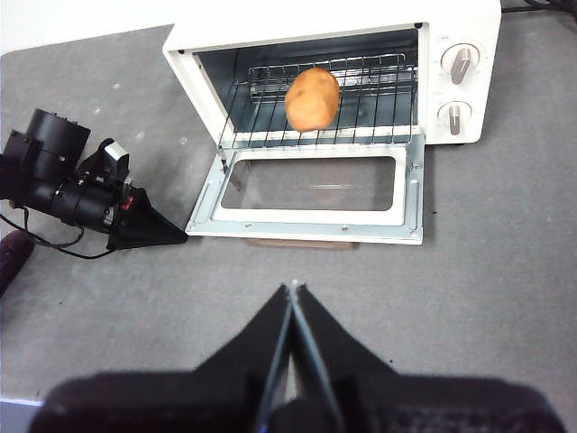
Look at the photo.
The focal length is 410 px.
Query: How far is the spot at pixel 48,62 from me, looking through this camera, in cm? Format: JSON
Result: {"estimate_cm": 93.6}
Query: How far is the open door seen at 312,195 from me, looking through this camera, in cm? Format: JSON
Result: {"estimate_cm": 56.5}
Query: How far is the spot at pixel 536,78 from me, looking through this camera, in cm? Format: JSON
Result: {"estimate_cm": 58.7}
Query: How far is the spot at pixel 283,29 from me, looking through this camera, in cm? Format: JSON
Result: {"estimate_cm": 43.5}
Query: How far is the spot at pixel 141,267 from me, looking through this camera, in cm? Format: JSON
Result: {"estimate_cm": 55.9}
